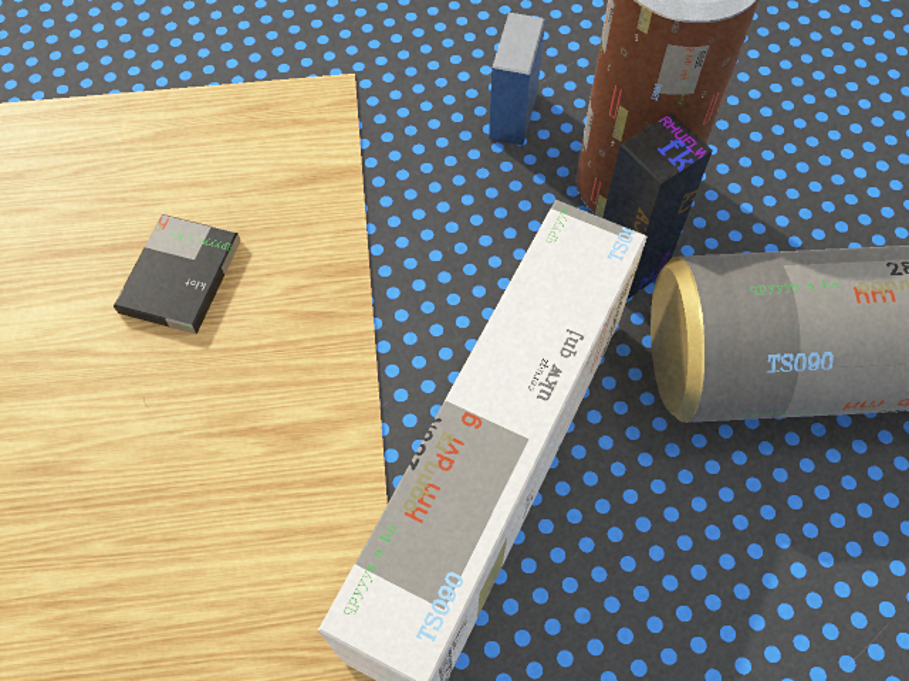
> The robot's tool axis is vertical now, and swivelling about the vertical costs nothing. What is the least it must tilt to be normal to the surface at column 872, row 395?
75 degrees
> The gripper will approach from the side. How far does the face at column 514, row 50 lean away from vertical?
90 degrees
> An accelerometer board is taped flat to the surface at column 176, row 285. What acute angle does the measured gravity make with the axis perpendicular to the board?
0 degrees
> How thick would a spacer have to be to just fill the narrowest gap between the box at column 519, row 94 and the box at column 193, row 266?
0.13 m
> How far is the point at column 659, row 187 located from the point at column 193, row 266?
0.21 m
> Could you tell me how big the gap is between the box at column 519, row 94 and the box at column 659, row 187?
0.07 m
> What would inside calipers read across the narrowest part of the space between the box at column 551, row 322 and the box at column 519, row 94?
0.08 m
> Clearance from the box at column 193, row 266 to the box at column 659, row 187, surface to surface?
0.16 m
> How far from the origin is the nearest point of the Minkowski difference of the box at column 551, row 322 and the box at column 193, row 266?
0.13 m
